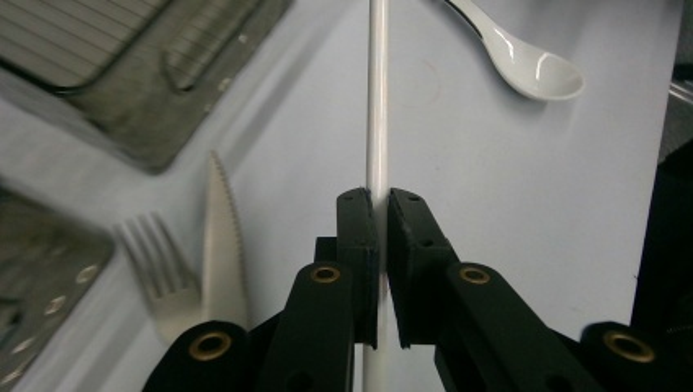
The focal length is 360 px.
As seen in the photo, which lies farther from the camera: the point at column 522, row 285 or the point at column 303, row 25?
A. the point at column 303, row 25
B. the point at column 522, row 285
A
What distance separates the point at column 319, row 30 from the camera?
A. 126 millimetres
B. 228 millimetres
B
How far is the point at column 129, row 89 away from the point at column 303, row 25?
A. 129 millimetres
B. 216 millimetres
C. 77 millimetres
A
